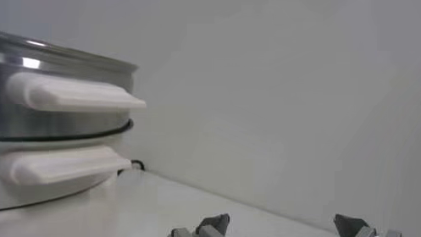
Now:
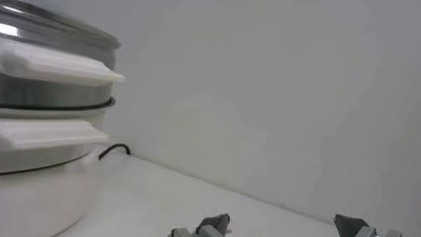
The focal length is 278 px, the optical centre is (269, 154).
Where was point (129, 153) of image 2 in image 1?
[143, 169]
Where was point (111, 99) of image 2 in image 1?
[129, 121]
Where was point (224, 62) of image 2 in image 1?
[236, 76]
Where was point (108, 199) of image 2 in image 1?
[126, 219]
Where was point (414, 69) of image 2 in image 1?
out of view
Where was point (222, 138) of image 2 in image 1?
[236, 152]
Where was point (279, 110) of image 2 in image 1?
[294, 123]
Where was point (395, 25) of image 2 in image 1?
[410, 35]
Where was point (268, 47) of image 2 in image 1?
[282, 60]
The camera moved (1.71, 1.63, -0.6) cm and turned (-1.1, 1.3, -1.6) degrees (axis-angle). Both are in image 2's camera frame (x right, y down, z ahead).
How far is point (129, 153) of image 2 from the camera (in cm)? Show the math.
In image 1: (143, 169)
Lens distortion: small
Without the rotation = (143, 169) rotated by (1.1, -1.3, 1.6) degrees = (135, 160)
Shift in y = 160 - 153 = 7 px, too small to triangulate
Estimated depth: about 60.9 cm
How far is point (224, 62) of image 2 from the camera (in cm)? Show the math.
In image 1: (236, 76)
Lens distortion: small
Without the rotation = (236, 76) rotated by (1.1, -1.3, 1.6) degrees = (232, 69)
Shift in x = 232 - 224 = 8 px, too small to triangulate
Estimated depth: about 53.2 cm
